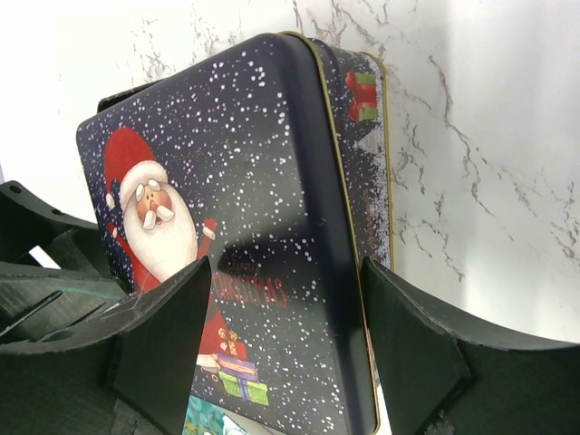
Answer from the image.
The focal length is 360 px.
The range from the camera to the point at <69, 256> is 26.6 cm.
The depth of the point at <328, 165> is 12.1 cm.
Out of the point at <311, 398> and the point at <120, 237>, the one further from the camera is the point at <120, 237>.
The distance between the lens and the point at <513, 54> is 12.8 cm.
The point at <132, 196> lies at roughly 18.3 cm from the camera.
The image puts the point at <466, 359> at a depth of 6.3 cm.
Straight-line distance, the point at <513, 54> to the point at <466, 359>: 11.9 cm.
